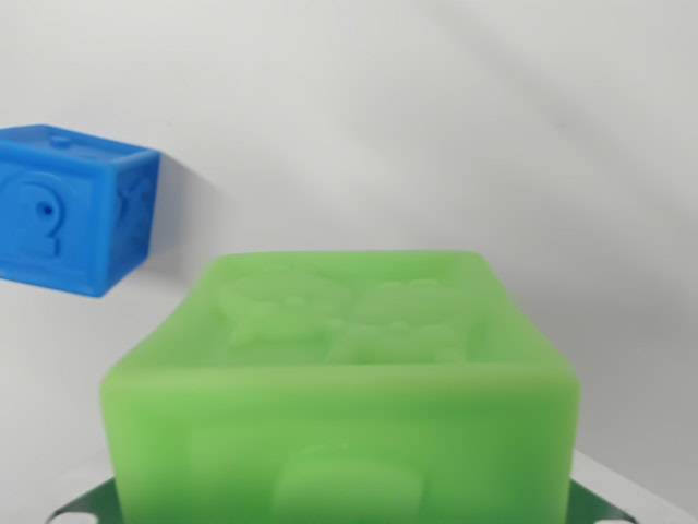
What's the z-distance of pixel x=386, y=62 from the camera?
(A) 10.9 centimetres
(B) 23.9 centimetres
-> (B)
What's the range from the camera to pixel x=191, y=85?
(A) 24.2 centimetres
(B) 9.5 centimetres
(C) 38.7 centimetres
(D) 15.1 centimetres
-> (A)
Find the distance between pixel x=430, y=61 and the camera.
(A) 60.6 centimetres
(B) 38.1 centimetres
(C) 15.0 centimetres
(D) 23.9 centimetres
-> (D)
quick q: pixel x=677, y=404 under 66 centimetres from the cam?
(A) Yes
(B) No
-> (A)
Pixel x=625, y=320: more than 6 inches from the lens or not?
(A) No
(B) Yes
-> (B)
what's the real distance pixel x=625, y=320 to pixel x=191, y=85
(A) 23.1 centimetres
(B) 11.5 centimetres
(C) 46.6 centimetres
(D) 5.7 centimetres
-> (A)
